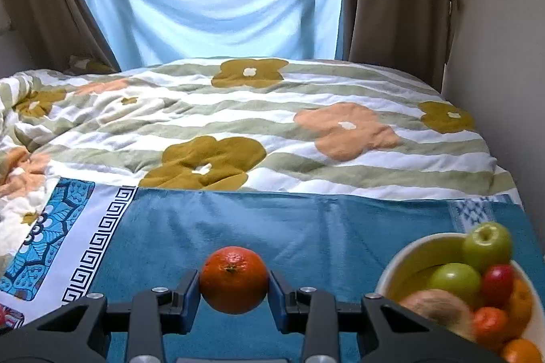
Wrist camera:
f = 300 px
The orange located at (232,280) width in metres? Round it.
0.03
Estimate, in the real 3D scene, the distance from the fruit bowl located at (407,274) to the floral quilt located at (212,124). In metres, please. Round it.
0.67
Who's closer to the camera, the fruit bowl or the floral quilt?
fruit bowl
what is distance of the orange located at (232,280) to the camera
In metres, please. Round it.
0.12
